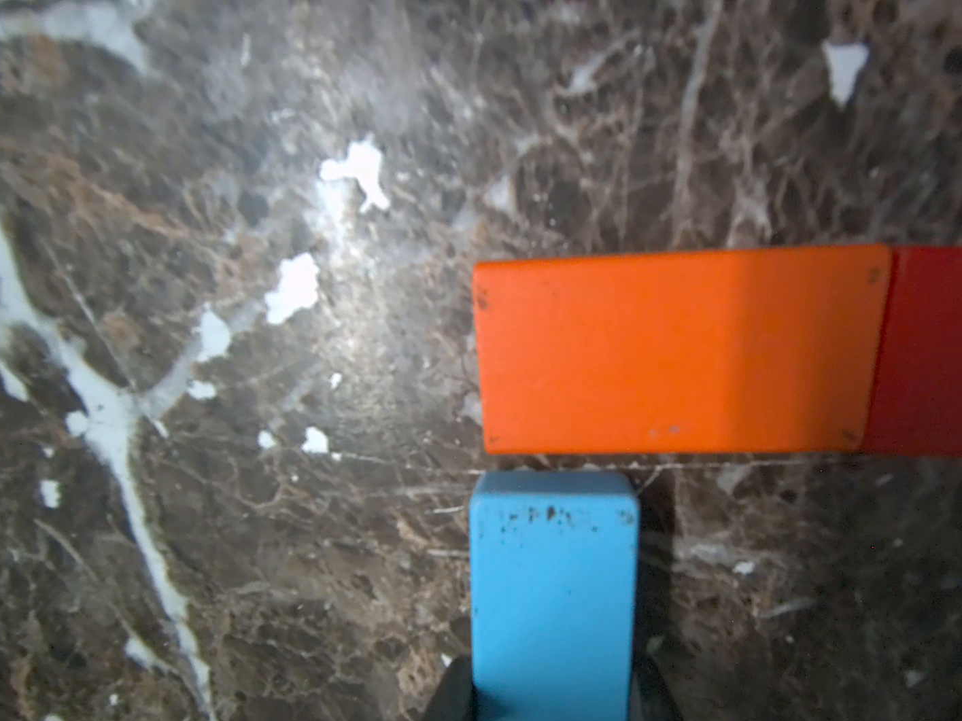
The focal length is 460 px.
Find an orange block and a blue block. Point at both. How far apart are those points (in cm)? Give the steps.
Orange block: at (696, 351), depth ≈ 7.0 cm
Blue block: at (556, 524), depth ≈ 7.7 cm
Difference across the image ≈ 3.4 cm
Depth difference = 7.7 - 7.0 = 0.7 cm
Straight-line distance = sqrt(difference across the image^2 + depth difference^2) = sqrt(3.4^2 + 0.7^2) = 3.5 cm
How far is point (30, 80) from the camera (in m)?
0.081
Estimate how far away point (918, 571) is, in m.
0.092
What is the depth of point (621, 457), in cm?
9.1
